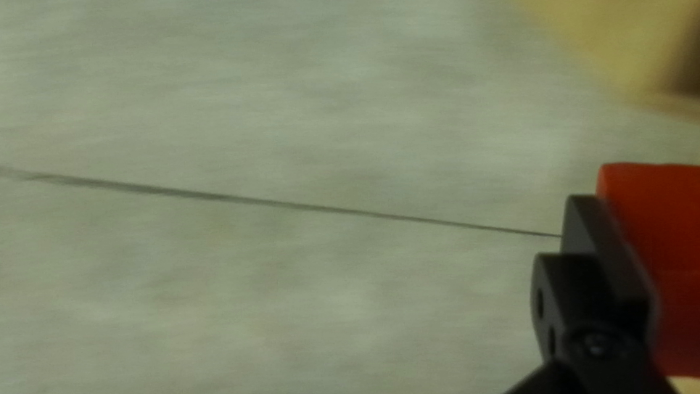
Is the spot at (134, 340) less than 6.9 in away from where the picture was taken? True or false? False.
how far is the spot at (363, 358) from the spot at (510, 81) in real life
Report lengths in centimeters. ~17.5 cm.
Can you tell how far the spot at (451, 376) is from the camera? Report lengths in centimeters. ~45.3 cm.
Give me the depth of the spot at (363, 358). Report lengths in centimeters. ~43.4 cm.
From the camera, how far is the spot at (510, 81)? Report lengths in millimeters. ~365 mm.
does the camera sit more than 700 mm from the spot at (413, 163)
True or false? False.
